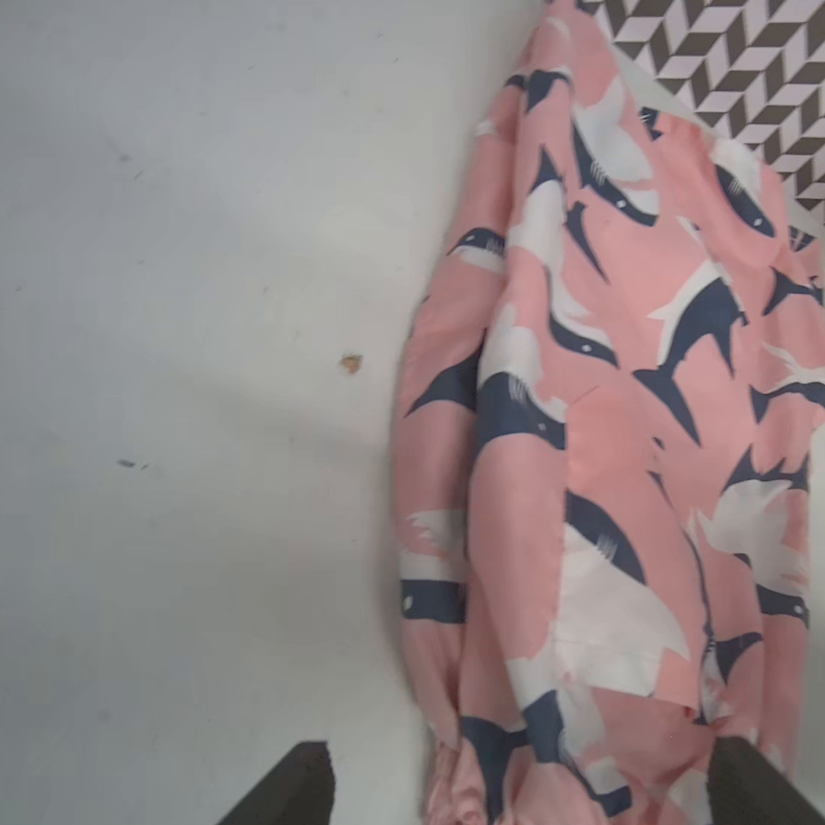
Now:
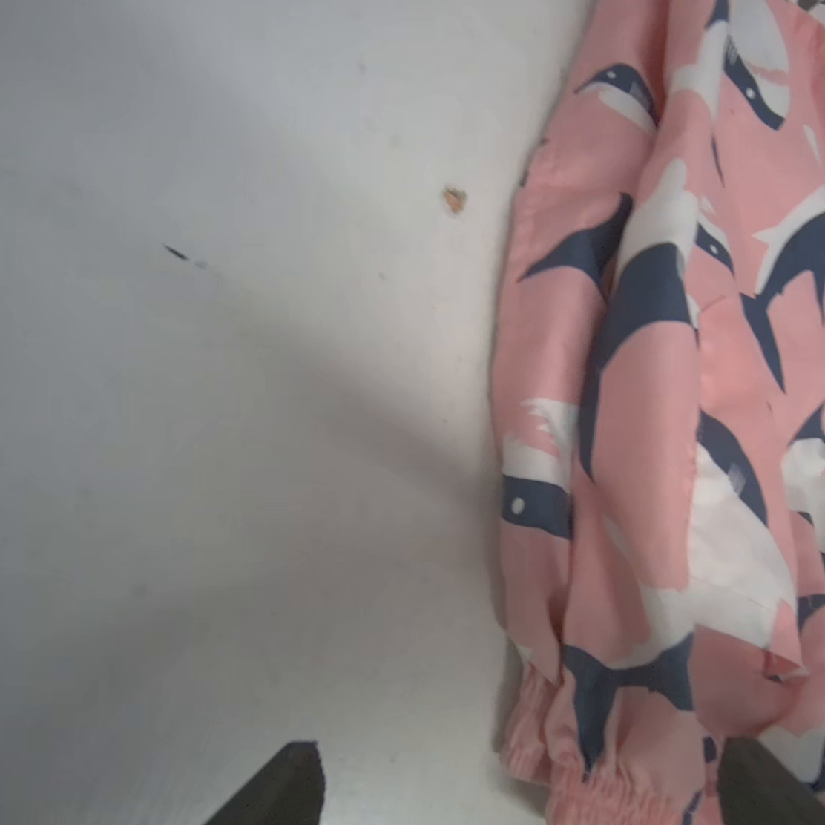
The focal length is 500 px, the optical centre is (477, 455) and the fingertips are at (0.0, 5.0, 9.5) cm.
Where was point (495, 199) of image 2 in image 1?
[390, 351]
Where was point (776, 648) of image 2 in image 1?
[662, 695]
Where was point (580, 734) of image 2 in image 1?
[486, 794]
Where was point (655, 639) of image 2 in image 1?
[518, 704]
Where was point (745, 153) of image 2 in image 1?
[626, 251]
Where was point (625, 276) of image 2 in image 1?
[481, 399]
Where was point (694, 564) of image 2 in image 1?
[564, 631]
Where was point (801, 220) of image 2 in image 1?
[692, 293]
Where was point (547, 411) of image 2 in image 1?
[427, 521]
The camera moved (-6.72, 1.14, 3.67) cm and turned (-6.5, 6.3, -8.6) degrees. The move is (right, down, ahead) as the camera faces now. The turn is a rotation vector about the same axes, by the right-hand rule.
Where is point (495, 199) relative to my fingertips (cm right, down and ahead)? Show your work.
Match in image 1: (390, 351)
Lens distortion: small
Without the rotation = (390, 351) rotated by (6.5, -6.3, 8.6) degrees = (350, 270)
Shift in x = 350 - 495 = -145 px
Pixels from centre = 350 - 477 = -127 px
Depth = (focal length * move right - pixels from centre * move ahead) / shift = (500 * (-6.72) - (-127) * 3.67) / (-145) = (-3360 - (-466.09)) / (-145) = -2893.91 / (-145) = 20.0 cm
Right of the camera: about 0.7 cm
Down from the camera: about -9.6 cm
From the fingertips = (right, down, depth) - fingertips = (0.7, -9.6, 20.0) - (0.0, 5.0, 9.5) = (0.7, -14.6, 10.5) cm
If I closed now, would that point be between the fingertips? no
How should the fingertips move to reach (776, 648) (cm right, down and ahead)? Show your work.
Match in image 1: (662, 695)
Lens distortion: small
Without the rotation = (662, 695) rotated by (6.5, -6.3, 8.6) degrees = (564, 642)
Shift in x = 564 - 776 = -212 px
Pixels from centre = 564 - 477 = 87 px
Depth = (focal length * move right - pixels from centre * move ahead) / shift = (500 * (-6.72) - 87 * 3.67) / (-212) = (-3360 - 319.29) / (-212) = -3679.29 / (-212) = 17.4 cm
Right of the camera: about 10.4 cm
Down from the camera: about 6.3 cm
From the fingertips = (right, down, depth) - fingertips = (10.4, 6.3, 17.4) - (0.0, 5.0, 9.5) = (10.4, 1.3, 7.9) cm
If I closed now, would that point be between the fingertips? no
